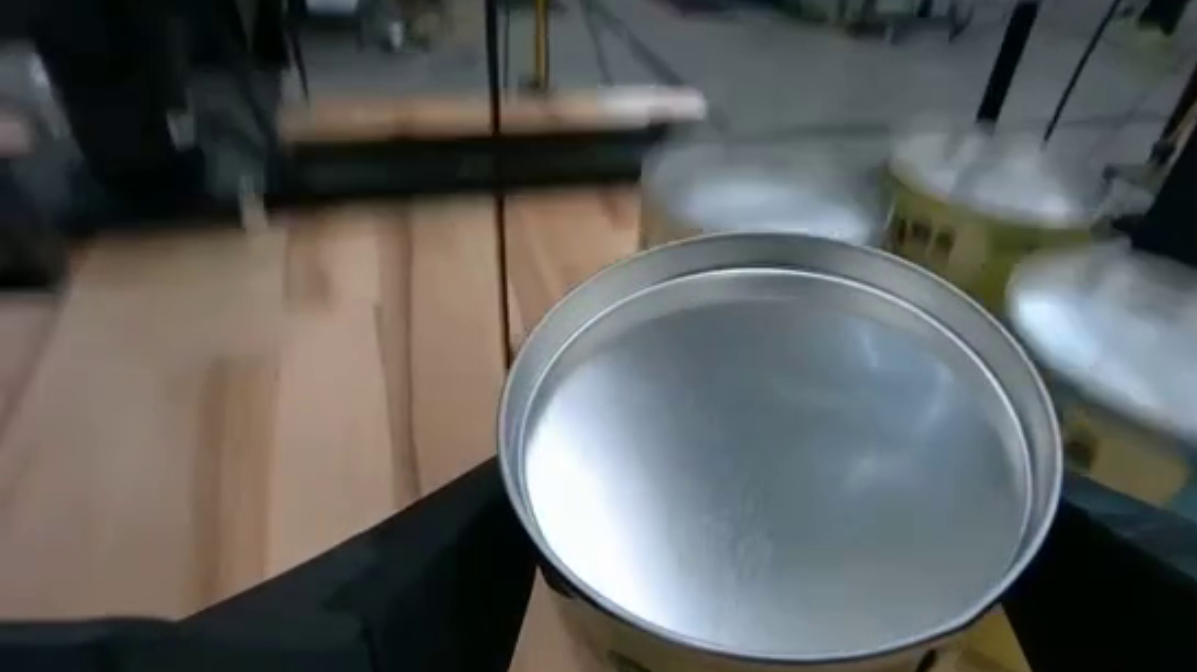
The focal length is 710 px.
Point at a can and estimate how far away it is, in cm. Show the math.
Pixel: (782, 464)
Edges: (506, 485), (1059, 485)
Size in the image = 1059 - 506 = 553 px
True size: about 6.6 cm
Depth = focal length * true size / size in the image = 710 * 6.6 / 553 = 8.5 cm
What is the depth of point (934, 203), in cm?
20.3
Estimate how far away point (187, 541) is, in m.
0.248
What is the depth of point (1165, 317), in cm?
16.5
